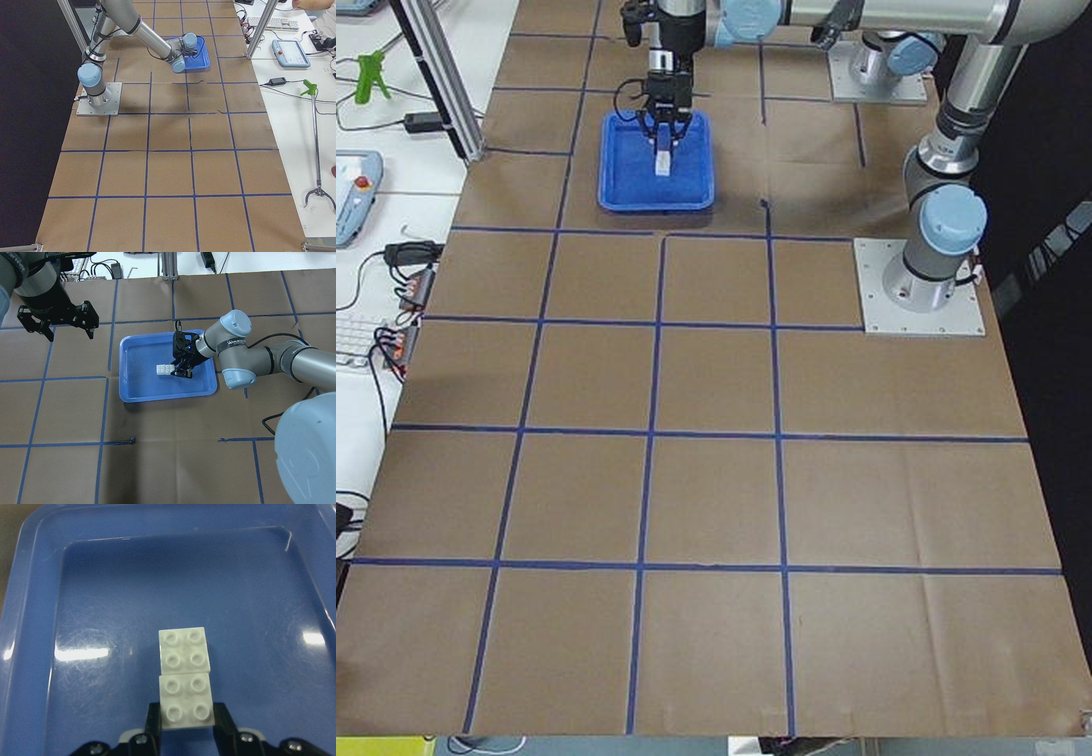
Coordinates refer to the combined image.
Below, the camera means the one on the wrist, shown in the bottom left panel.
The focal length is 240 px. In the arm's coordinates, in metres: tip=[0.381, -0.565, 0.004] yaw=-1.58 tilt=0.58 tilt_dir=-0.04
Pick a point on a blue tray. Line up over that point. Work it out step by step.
Blue tray: at (31, 608)
Going straight down, the gripper lands at: (187, 719)
Offset right in the image ≈ -0.112 m
Offset up in the image ≈ 0.075 m
Image right, in the arm's axes = (cos(yaw), sin(yaw)) = (cos(-1.58), sin(-1.58)) = (-0.009, -1.000)
Image up, in the arm's axes = (-sin(yaw), cos(yaw)) = (1.000, -0.009)
Move = offset right * image right + offset up * image up = -0.112 * (-0.009, -1.000) + 0.075 * (1.000, -0.009) = (0.076, 0.111) m
Goal = tip + move = (0.381, -0.565) + (0.076, 0.111) = (0.457, -0.454) m
Distance to move = sqrt(0.076^2 + 0.111^2) = 0.135 m
Lined up to begin with (within 0.02 m)? 0.135 >= 0.02, so no
